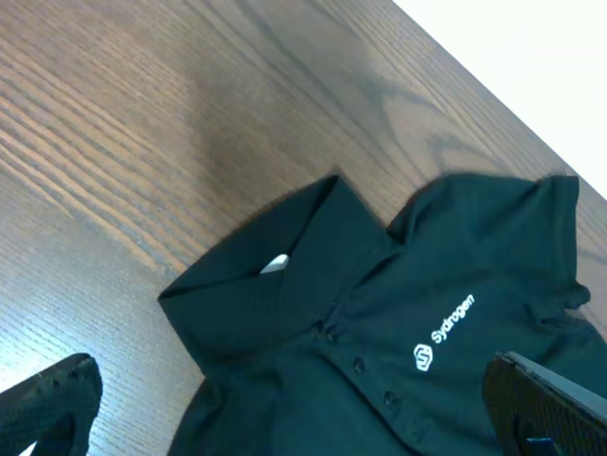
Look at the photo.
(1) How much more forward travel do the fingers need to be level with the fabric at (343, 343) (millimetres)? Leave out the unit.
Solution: 208
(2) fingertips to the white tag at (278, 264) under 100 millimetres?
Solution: No
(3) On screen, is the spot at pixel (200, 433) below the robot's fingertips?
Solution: Yes
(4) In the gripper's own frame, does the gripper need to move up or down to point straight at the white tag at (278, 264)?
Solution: down
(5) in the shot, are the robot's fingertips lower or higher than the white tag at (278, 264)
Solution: Lower
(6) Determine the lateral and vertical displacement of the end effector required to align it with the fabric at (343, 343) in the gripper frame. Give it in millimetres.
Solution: 43 to the right and 176 down
